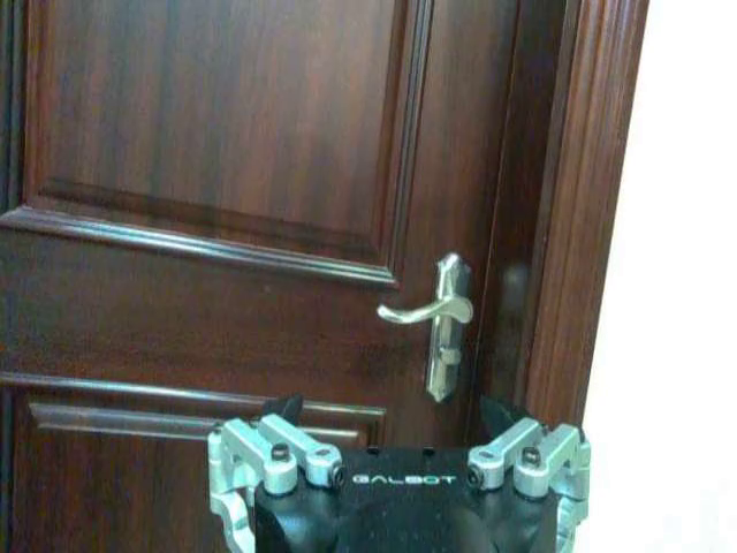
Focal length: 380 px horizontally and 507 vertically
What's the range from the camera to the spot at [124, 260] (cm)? ~41 centimetres.
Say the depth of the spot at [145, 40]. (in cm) ~40 centimetres.
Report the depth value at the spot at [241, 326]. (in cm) ~45 centimetres.
